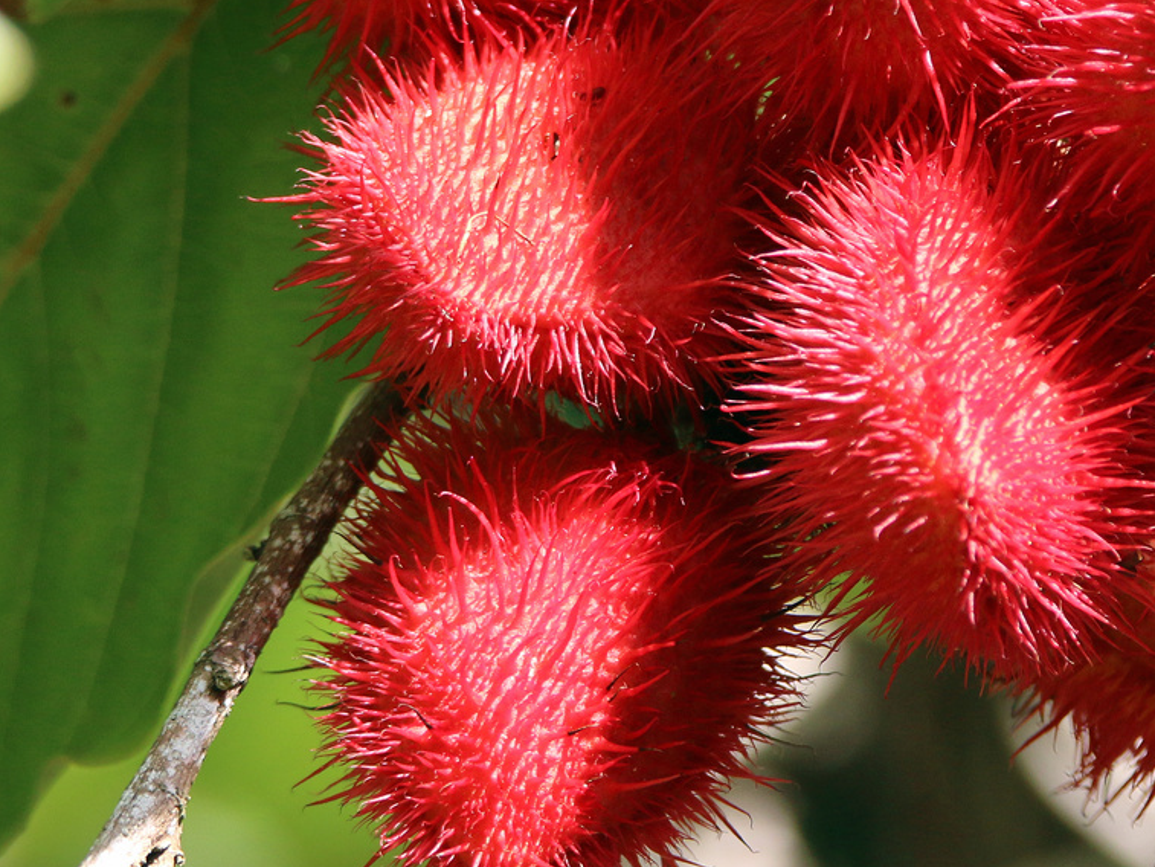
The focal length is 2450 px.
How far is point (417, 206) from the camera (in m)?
0.189
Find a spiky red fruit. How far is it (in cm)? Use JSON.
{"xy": [942, 411], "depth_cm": 17.8}
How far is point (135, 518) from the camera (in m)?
0.264
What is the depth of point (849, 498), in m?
0.183
